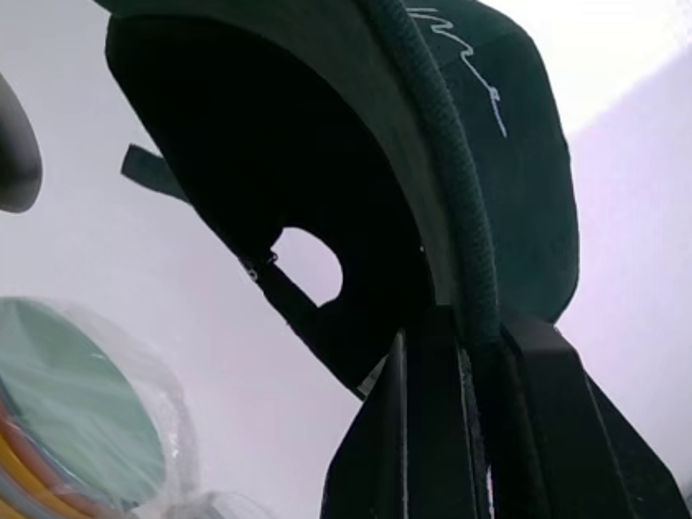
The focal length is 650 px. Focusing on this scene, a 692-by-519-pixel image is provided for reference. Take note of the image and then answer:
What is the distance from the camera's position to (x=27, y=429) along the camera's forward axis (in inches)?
15.46

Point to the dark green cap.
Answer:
[338, 104]

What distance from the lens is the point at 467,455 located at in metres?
0.066

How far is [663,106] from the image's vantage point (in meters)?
0.730

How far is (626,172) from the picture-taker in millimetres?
737

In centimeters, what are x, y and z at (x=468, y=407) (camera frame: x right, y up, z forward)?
(1.4, -1.7, 7.3)

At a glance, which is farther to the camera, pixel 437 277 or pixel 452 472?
pixel 437 277

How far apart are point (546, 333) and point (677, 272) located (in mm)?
778

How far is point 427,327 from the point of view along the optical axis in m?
0.087

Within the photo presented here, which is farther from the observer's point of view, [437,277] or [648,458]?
[437,277]

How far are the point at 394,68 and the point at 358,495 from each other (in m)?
0.048

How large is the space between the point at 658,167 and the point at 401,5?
758mm

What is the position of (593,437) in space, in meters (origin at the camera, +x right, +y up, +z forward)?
(0.026, -0.018, 0.066)

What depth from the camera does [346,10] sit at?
79 millimetres

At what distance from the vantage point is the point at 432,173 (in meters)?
0.082

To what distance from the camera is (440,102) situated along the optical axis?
0.078 m
